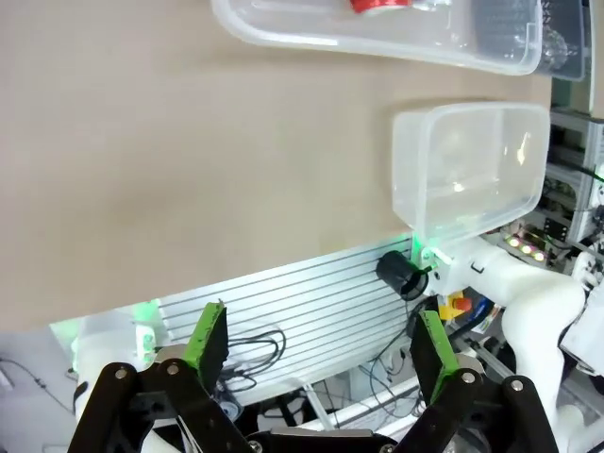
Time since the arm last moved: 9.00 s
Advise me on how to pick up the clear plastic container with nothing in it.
Grip it gently by one of its side walls near the rim so the thin plastic doesn't bend or crack.

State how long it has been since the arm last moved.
It has been 9.00 s since the arm last moved.

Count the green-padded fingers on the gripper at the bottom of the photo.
Two.

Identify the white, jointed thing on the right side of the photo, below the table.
It is a robot arm.

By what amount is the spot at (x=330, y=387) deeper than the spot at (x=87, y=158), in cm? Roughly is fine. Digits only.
55

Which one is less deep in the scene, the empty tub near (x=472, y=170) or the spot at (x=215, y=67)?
spot at (x=215, y=67)

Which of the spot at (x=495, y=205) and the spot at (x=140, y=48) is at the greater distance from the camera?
spot at (x=495, y=205)

